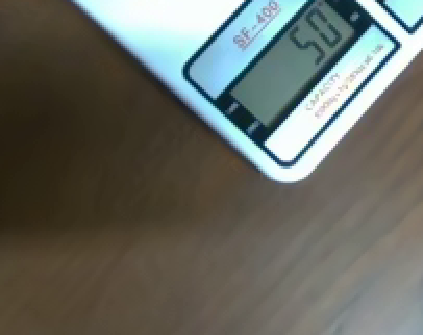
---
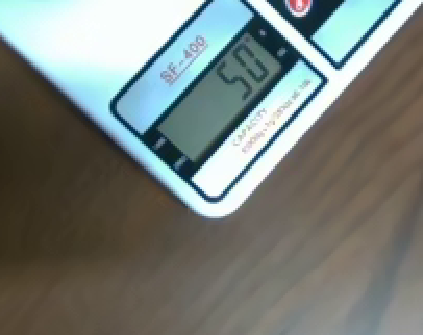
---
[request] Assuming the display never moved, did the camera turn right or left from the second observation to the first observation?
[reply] Left
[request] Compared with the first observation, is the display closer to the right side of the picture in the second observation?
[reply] No
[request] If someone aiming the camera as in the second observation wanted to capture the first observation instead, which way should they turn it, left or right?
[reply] Left
